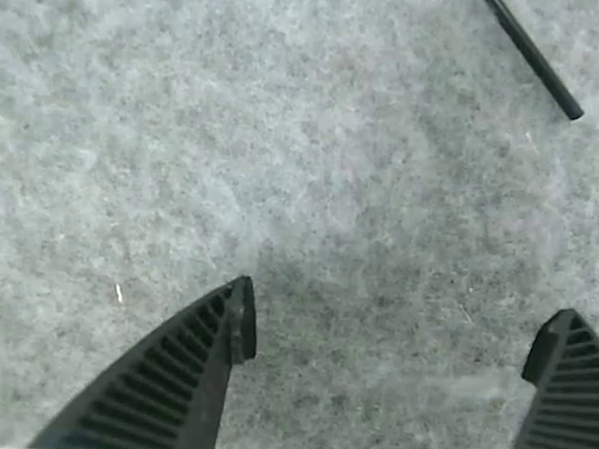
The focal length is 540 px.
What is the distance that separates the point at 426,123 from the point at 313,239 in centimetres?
4.5

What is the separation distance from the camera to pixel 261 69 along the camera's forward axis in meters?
0.139

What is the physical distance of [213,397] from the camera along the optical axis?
10.3cm

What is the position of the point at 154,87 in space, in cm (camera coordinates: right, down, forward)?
(-3.6, -3.4, 13.3)

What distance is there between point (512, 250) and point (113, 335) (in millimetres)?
109

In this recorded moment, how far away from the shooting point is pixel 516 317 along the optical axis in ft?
0.501

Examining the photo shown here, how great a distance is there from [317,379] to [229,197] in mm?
52

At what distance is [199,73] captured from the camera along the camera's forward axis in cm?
13.5

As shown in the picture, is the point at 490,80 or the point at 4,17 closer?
the point at 4,17

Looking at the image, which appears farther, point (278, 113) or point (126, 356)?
point (278, 113)

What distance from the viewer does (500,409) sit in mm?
151

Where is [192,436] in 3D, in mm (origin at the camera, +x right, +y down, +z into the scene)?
(-17, 34, 88)

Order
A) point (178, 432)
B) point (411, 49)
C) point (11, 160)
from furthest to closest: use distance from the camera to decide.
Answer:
point (411, 49) > point (11, 160) > point (178, 432)

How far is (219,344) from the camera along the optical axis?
109 mm

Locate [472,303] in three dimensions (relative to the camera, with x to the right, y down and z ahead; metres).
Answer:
(0.048, 0.022, 0.150)

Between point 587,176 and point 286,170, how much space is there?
0.295 ft

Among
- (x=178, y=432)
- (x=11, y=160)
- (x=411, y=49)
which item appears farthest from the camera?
(x=411, y=49)

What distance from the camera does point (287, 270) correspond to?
0.457ft

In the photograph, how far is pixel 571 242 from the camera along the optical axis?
15.7 cm

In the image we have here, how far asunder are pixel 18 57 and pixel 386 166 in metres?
0.095

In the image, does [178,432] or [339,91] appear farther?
[339,91]

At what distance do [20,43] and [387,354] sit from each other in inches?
4.73

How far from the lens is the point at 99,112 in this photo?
13.0 cm
